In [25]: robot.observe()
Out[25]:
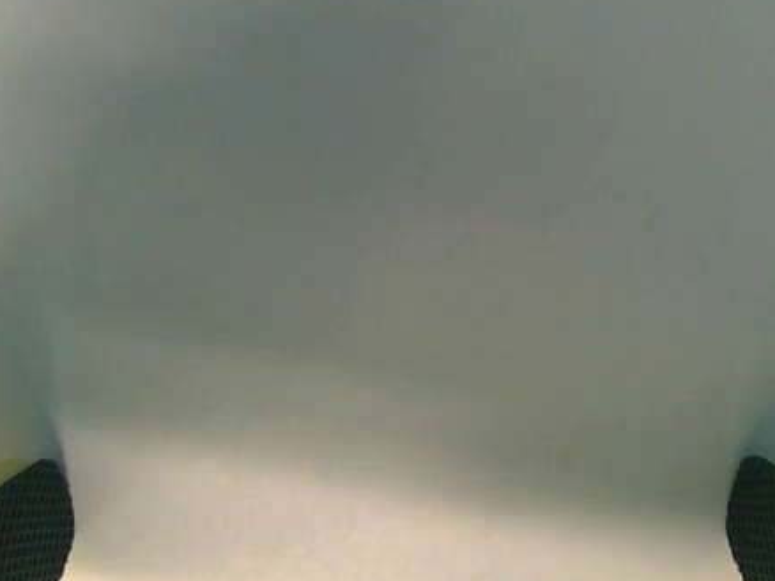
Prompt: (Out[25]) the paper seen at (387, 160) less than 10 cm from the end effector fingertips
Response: Yes

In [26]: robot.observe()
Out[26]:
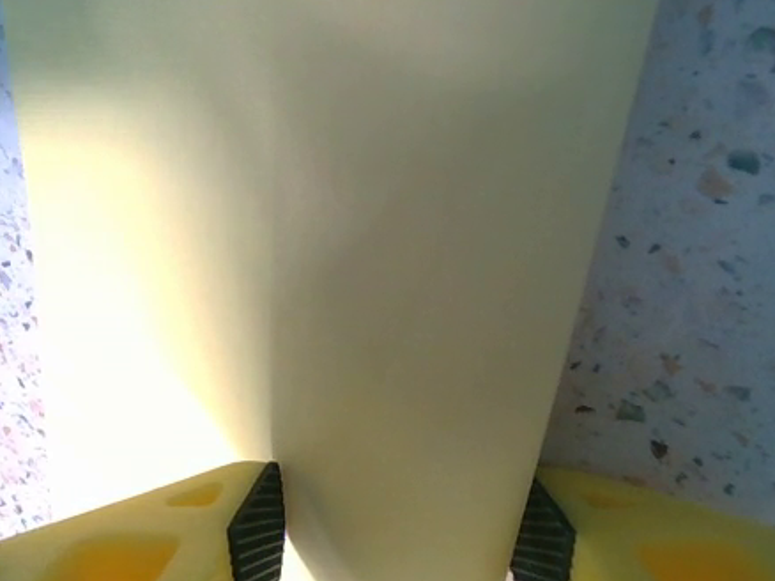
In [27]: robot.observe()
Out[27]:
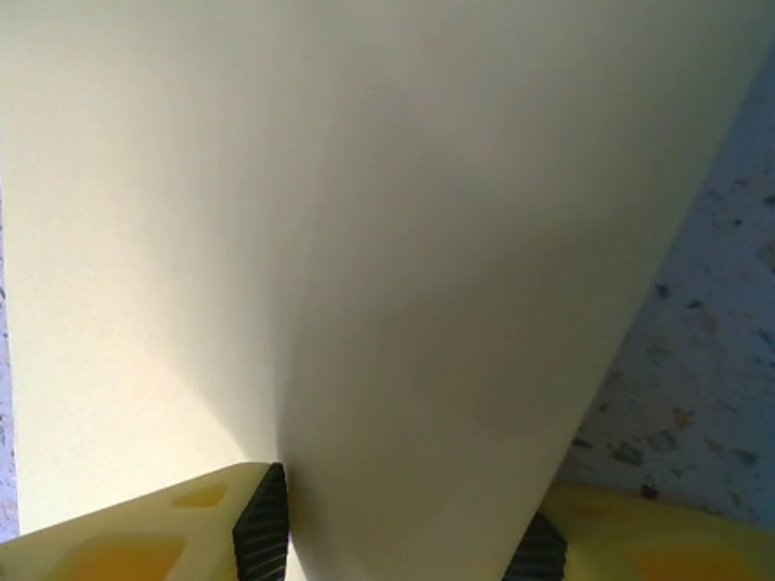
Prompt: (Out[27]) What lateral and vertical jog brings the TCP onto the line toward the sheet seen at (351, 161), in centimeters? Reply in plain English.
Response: The move is 0.5 cm to the left and 4.6 cm up.

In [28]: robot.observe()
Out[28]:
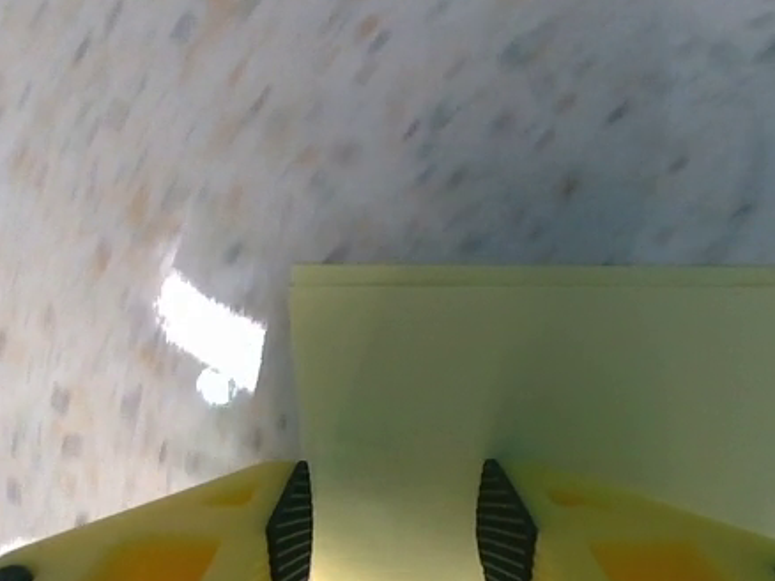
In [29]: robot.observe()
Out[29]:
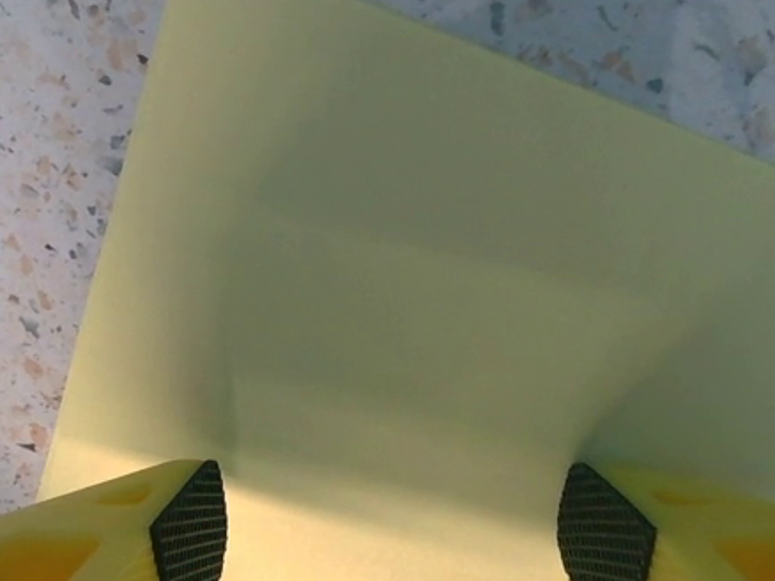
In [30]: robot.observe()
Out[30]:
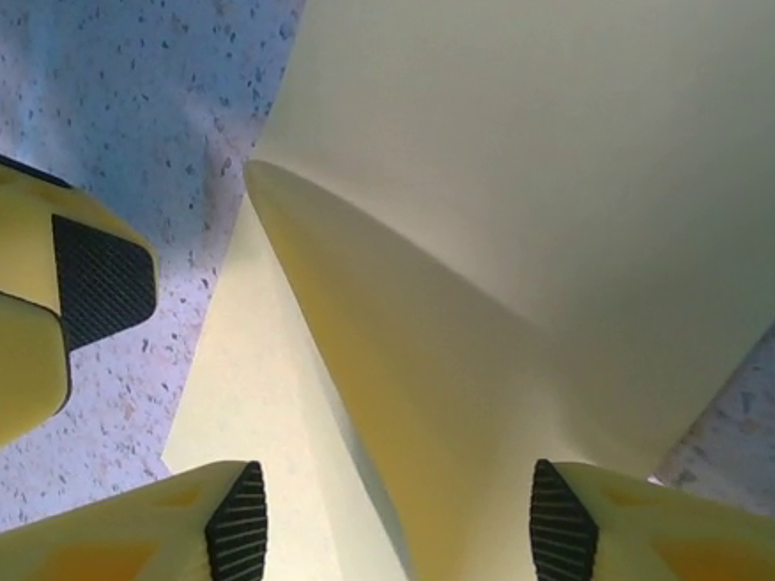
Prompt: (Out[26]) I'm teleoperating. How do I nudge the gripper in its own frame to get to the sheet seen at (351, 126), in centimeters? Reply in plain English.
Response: Estimate: 0.6 cm to the left, 4.9 cm up and 0.8 cm forward.

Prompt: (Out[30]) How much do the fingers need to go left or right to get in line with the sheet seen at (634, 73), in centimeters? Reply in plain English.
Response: That's 3.2 cm to the right.

